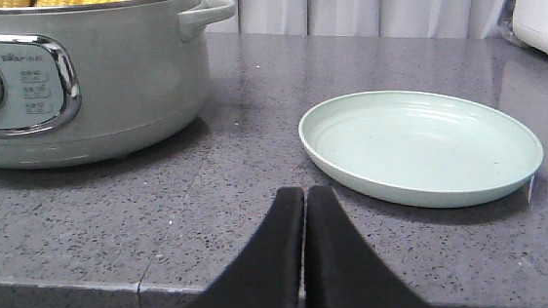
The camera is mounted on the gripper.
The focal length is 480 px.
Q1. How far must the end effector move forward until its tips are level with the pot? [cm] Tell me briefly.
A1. About 24.2 cm, forward only.

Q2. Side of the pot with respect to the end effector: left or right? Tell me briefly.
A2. Easy: left.

